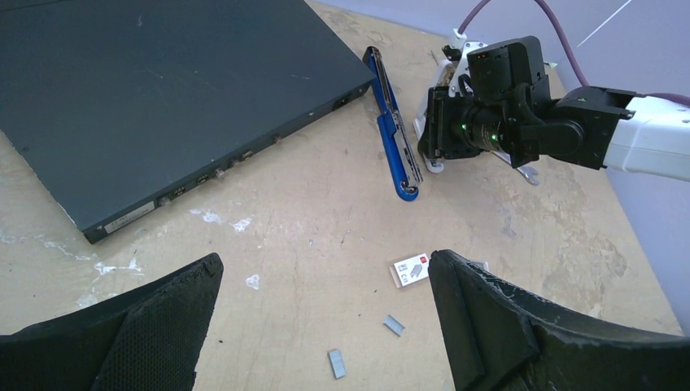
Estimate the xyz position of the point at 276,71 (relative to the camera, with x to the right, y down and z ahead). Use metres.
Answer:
(-0.103, -0.177, 0.484)

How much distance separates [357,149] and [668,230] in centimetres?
64.5

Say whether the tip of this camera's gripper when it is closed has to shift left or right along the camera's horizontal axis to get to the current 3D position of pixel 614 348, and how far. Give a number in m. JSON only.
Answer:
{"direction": "right", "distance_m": 0.050}

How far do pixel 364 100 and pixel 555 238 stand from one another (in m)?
0.413

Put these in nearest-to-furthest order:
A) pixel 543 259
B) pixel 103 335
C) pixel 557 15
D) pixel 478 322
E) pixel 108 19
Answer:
1. pixel 103 335
2. pixel 478 322
3. pixel 108 19
4. pixel 543 259
5. pixel 557 15

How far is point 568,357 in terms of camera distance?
66 mm

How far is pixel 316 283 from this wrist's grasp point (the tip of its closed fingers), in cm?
28.5

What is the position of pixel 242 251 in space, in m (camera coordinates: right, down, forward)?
(-0.124, 0.061, 0.405)

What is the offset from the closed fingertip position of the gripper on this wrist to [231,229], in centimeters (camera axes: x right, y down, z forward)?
(-13.2, 1.1, 26.2)

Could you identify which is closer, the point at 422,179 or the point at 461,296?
the point at 461,296

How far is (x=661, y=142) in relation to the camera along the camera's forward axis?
0.956 ft

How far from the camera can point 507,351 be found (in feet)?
0.295

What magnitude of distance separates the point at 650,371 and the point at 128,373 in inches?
4.04

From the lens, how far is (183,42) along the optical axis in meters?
0.446

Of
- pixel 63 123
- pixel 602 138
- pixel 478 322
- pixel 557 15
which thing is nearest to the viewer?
pixel 478 322

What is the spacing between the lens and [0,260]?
0.320 metres

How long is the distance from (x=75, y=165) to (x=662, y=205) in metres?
0.960

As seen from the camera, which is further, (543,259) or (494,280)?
(543,259)

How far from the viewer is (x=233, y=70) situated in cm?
45.7

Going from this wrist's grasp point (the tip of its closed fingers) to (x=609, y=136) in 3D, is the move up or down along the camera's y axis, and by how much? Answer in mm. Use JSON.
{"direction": "up", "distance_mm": 81}

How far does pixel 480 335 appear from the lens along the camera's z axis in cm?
10.7

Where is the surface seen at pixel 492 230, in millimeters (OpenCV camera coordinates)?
(232, 52, 567)

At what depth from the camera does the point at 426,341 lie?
0.441 m

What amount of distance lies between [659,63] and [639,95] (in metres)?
0.570

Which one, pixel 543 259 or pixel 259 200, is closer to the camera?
pixel 259 200

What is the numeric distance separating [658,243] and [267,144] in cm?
77.9

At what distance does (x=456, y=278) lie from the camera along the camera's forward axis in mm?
126
